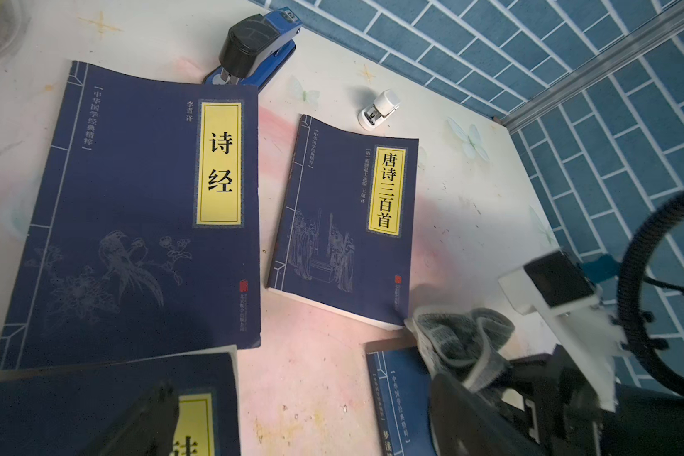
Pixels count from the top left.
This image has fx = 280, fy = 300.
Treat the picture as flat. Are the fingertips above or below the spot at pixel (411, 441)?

In the picture, the fingertips are above the spot at pixel (411, 441).

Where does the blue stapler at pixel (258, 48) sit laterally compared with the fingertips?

35mm to the left or so.

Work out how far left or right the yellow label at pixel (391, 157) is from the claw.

Something like 93mm to the right.

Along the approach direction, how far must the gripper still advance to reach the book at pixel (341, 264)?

About 145mm along the axis.

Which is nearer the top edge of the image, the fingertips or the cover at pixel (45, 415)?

The fingertips are closer to the top edge than the cover at pixel (45, 415).

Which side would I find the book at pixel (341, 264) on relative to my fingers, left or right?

I'd say right.

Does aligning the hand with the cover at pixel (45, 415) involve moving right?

No

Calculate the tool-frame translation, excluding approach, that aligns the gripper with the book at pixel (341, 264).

Go 34mm to the right and 56mm down.

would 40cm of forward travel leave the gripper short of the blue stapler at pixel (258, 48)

No

